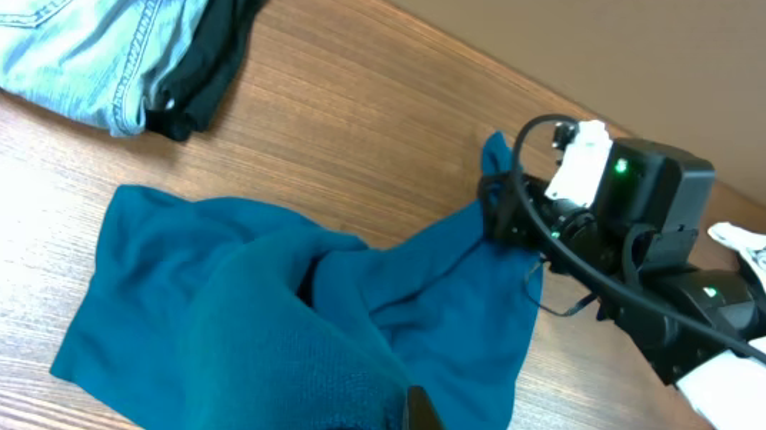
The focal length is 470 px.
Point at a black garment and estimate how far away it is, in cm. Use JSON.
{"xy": [196, 82], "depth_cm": 41.1}
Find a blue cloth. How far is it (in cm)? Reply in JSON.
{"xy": [409, 313], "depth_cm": 45.9}
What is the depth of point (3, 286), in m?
0.36
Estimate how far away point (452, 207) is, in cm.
52.1
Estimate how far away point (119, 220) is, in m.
0.38
